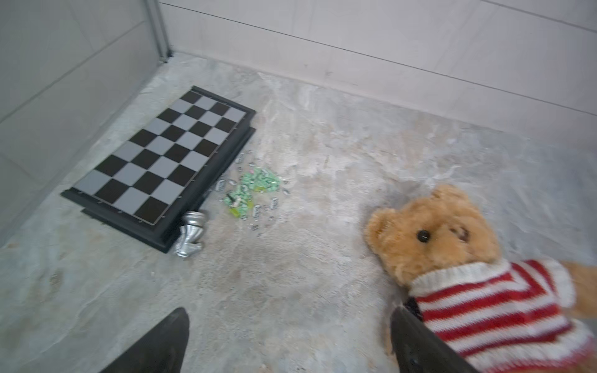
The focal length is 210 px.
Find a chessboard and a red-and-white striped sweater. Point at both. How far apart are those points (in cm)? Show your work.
Chessboard: at (152, 181), depth ≈ 26.2 cm
Red-and-white striped sweater: at (490, 307), depth ≈ 19.2 cm
Difference across the image ≈ 37.5 cm
Depth difference = 26.2 - 19.2 = 7.0 cm
Total distance = √(difference across the image² + depth difference²) = √(37.5² + 7.0²) = 38.1 cm
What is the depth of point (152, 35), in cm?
48.0
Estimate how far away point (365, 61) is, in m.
0.485
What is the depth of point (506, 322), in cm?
18.5
